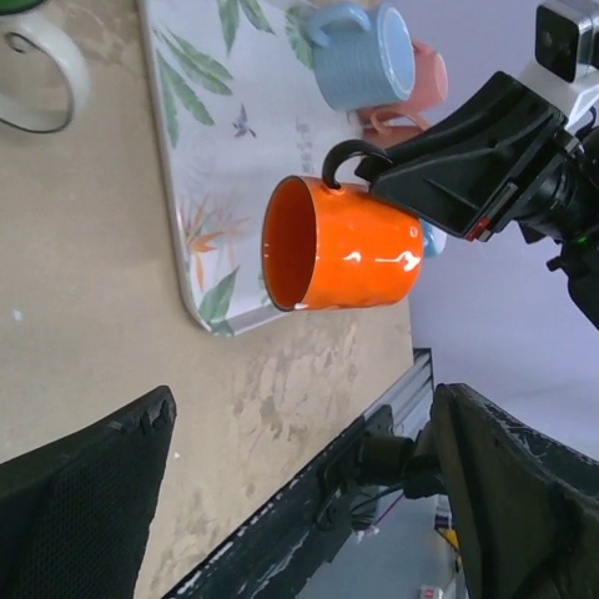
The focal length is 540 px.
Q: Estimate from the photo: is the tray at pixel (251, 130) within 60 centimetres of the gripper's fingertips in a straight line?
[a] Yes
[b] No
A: [a] Yes
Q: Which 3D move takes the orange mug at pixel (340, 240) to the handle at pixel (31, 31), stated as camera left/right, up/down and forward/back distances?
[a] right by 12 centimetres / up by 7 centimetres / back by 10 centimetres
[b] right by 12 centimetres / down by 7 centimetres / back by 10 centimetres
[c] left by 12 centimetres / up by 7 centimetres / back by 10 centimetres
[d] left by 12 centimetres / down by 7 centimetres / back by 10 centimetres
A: [c] left by 12 centimetres / up by 7 centimetres / back by 10 centimetres
